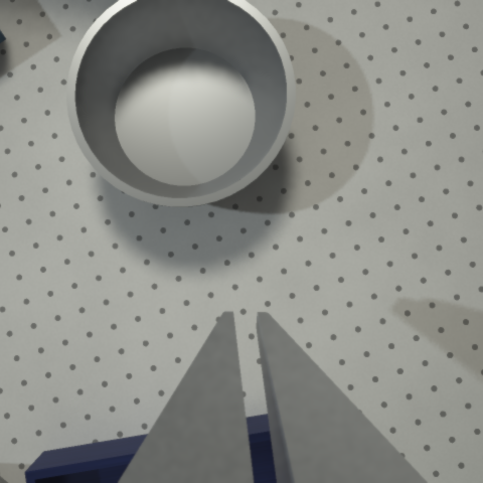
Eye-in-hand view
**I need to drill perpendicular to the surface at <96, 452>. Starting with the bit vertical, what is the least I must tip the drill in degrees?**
90 degrees

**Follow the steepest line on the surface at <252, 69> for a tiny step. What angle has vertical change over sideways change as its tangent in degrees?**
62 degrees

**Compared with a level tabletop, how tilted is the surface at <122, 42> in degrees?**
69 degrees

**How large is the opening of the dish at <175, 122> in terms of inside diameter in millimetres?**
61 mm

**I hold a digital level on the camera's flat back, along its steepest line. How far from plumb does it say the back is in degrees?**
85 degrees

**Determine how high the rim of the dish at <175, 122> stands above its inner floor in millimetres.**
20 mm

